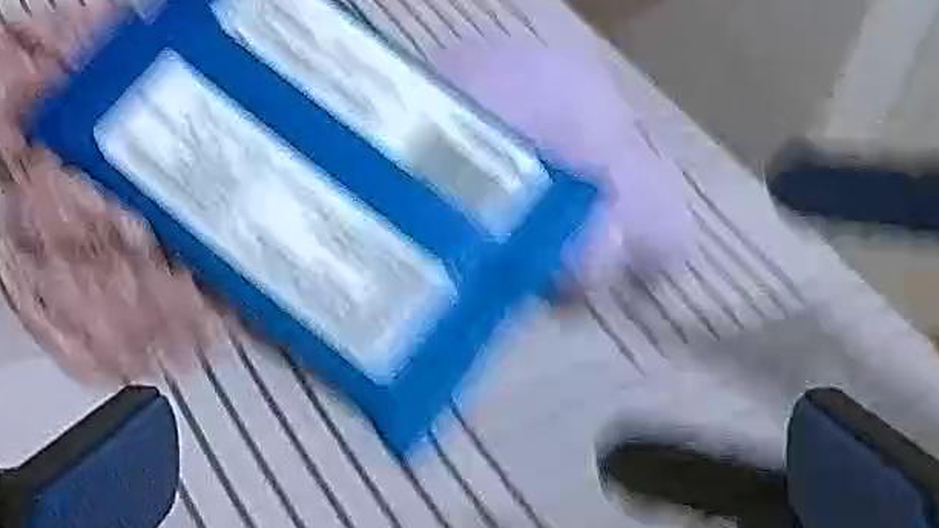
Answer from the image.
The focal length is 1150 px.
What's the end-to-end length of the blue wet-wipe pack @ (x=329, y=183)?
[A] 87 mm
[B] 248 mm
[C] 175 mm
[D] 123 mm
D
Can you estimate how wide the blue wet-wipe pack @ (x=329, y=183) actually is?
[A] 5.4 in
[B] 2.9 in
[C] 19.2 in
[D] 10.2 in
B
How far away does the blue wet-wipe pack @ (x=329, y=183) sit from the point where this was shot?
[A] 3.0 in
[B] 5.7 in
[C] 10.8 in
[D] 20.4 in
C
